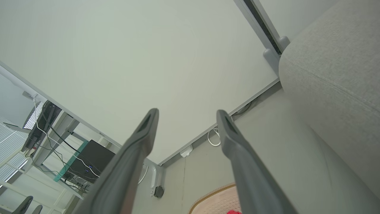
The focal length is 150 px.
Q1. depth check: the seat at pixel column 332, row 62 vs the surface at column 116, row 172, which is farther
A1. seat at pixel column 332, row 62

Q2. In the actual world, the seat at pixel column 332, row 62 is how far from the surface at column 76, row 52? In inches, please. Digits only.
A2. 34.4

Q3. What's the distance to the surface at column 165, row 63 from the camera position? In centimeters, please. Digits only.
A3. 66.9

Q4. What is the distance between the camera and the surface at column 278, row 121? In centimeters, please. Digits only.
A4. 64.2

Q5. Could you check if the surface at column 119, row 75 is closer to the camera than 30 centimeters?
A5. no

